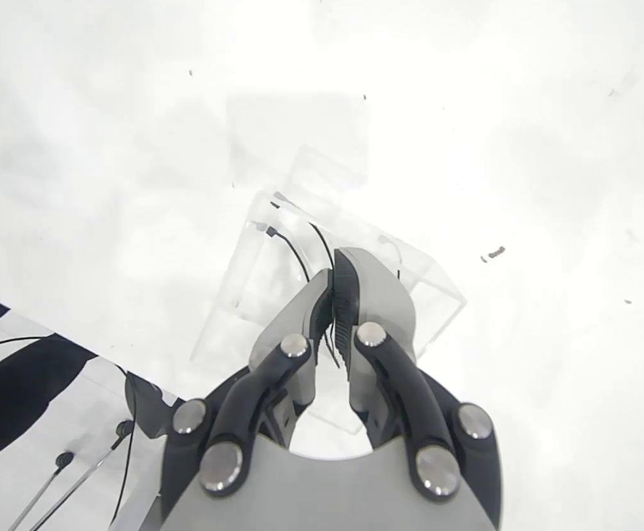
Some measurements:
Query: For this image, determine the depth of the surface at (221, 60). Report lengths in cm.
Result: 12.6 centimeters
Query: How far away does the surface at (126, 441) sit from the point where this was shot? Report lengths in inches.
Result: 45.6 inches
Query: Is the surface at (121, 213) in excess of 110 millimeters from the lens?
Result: yes
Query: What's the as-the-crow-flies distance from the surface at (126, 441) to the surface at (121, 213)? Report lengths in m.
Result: 1.407 meters
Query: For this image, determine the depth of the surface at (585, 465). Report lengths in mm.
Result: 192 millimeters
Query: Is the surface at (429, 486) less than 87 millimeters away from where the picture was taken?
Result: yes
